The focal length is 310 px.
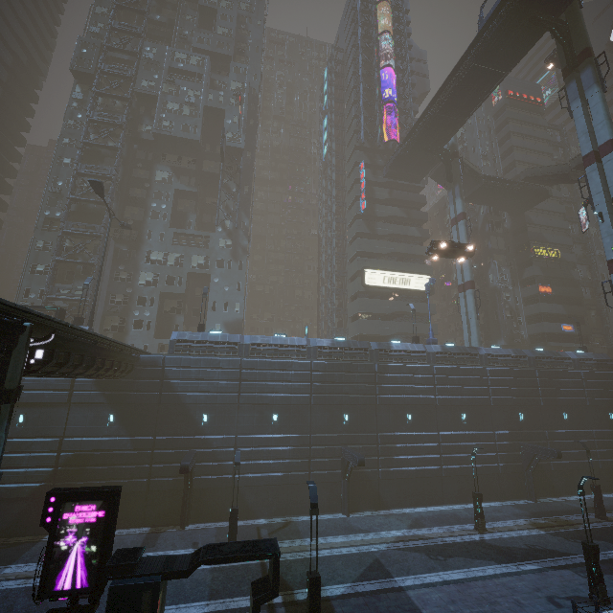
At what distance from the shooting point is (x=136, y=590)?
10.2 m

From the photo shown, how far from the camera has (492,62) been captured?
30.4 metres

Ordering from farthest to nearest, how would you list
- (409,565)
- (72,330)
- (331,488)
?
1. (331,488)
2. (409,565)
3. (72,330)

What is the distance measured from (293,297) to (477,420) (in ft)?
152

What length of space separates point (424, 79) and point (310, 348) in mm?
63840

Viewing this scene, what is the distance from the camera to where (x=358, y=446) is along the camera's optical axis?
1023 inches

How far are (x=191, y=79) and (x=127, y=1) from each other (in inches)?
588

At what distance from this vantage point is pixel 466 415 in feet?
95.6

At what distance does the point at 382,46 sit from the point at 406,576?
72773mm

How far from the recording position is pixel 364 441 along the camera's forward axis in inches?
1032

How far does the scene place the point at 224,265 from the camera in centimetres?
4181

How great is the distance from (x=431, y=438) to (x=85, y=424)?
27976mm

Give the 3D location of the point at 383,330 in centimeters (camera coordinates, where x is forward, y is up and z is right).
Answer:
(4184, -333, 1053)

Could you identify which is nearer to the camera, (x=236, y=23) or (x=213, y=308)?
(x=213, y=308)

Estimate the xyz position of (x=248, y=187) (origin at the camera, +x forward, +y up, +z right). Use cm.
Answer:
(4534, 1764, -857)

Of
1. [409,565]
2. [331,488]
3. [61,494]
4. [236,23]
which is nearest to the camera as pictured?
[61,494]

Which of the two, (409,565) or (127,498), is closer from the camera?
(409,565)

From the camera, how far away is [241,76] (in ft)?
151

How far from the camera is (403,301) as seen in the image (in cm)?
4519

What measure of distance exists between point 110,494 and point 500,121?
7473 centimetres

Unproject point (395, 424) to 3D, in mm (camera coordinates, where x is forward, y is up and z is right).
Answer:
(27359, -10559, 7909)

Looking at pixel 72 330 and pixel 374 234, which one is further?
pixel 374 234

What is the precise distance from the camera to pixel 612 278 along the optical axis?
72.9ft
